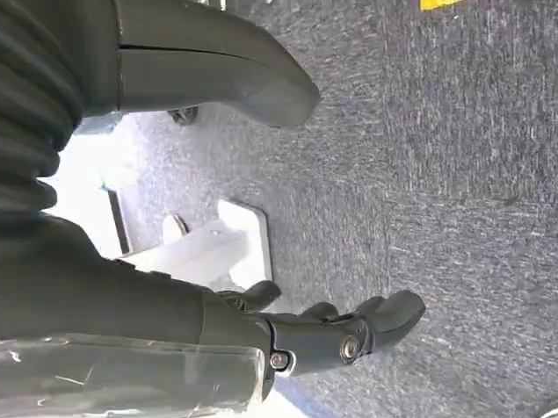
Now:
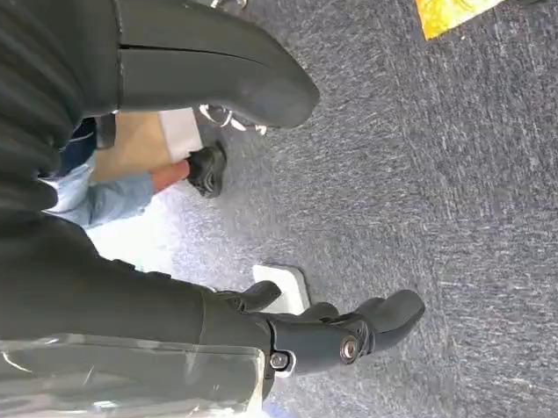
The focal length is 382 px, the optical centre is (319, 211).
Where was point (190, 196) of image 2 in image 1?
[162, 119]
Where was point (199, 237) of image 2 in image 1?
[167, 162]
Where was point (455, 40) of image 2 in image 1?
[448, 18]
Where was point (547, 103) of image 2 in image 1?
[518, 100]
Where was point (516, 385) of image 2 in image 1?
[438, 344]
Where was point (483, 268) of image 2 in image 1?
[431, 240]
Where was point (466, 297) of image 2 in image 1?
[411, 263]
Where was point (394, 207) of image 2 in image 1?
[362, 170]
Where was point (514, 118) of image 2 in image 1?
[486, 108]
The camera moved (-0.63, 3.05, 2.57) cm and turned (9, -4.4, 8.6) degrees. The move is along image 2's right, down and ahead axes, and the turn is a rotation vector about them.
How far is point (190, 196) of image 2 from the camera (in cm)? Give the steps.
Match in image 1: (162, 119)
Lens distortion: small
With the camera's turn undone = (162, 119) rotated by (-9, 4.4, -8.6) degrees = (191, 203)
Parallax in y = 203 - 196 = 7 px, too small to triangulate
Depth by eye ≈ 170.8 cm
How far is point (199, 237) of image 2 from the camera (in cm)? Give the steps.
Match in image 1: (167, 162)
Lens distortion: small
With the camera's turn undone = (167, 162) rotated by (-9, 4.4, -8.6) degrees = (199, 243)
Parallax in y = 243 - 237 = 6 px, too small to triangulate
Depth by eye ≈ 176.3 cm
